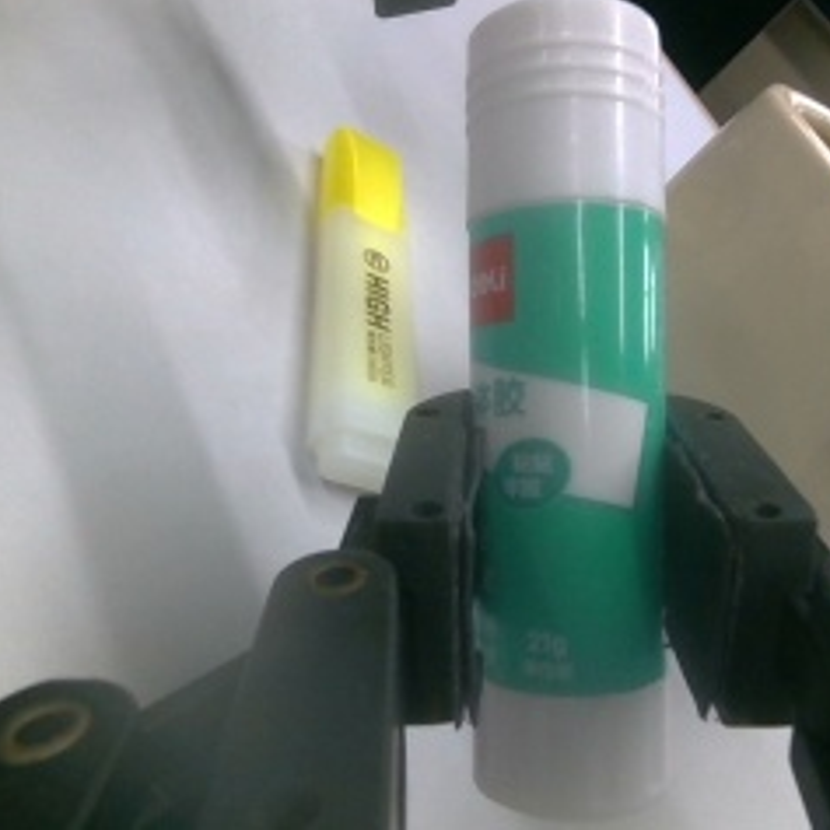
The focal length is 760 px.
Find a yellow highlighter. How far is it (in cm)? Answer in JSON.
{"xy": [362, 390], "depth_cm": 16.9}
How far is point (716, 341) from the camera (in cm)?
14.1
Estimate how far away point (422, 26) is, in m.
0.34
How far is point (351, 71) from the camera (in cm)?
27.8
